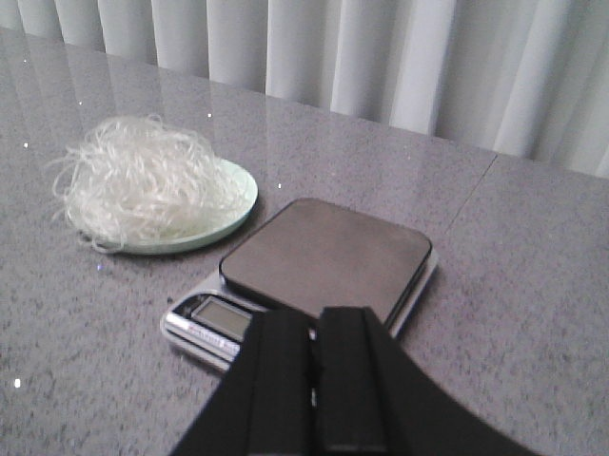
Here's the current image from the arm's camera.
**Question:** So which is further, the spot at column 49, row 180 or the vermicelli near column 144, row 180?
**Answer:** spot at column 49, row 180

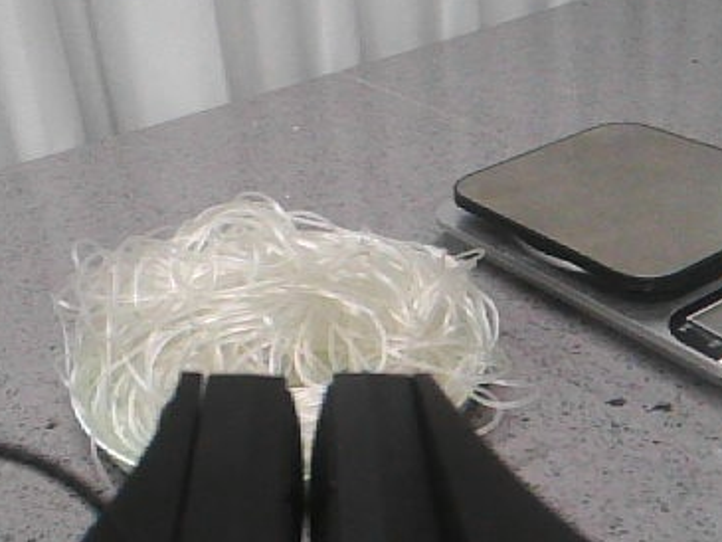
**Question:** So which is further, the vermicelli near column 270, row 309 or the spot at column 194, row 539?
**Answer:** vermicelli near column 270, row 309

